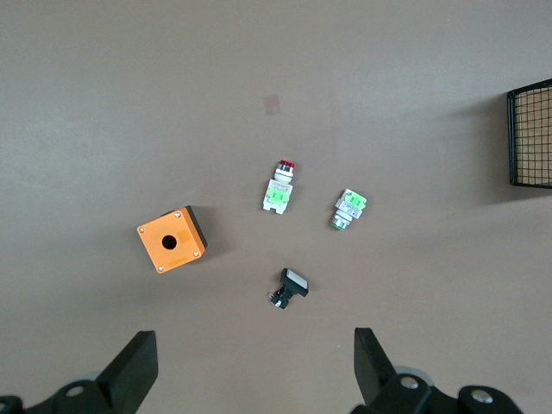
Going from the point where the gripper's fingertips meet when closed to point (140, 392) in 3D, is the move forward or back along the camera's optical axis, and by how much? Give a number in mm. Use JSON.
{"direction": "back", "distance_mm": 33}

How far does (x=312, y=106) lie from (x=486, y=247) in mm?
390

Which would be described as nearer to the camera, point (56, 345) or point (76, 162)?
point (76, 162)

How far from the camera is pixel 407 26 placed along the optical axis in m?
0.520

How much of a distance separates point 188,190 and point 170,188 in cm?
2.9

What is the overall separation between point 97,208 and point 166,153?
14.5cm

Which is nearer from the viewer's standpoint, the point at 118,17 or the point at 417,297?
the point at 118,17

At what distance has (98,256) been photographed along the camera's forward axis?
55.0 cm

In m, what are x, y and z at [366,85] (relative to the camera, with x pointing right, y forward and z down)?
(0.141, 0.531, -0.199)

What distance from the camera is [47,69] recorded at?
503mm

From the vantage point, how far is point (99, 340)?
0.571m

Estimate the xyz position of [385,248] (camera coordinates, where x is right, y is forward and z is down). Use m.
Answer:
(0.182, 0.573, 0.065)

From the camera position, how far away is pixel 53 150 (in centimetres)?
52.1

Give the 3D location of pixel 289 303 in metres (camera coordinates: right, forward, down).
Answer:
(0.018, 0.578, 0.160)

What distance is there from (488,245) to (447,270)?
0.084 m

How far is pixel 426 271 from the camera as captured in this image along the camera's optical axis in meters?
0.582

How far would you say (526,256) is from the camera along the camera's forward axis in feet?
1.929

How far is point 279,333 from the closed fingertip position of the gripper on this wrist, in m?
0.449

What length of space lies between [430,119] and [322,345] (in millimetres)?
428

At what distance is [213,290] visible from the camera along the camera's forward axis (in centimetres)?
56.8

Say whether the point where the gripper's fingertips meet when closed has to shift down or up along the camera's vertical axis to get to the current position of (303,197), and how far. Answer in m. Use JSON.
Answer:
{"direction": "up", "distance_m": 0.083}

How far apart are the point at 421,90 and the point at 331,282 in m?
0.350

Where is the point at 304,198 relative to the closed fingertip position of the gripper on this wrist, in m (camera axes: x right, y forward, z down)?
(0.054, 0.389, -0.082)

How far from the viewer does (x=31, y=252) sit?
54.3 centimetres

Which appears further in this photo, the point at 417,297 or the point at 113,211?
the point at 417,297
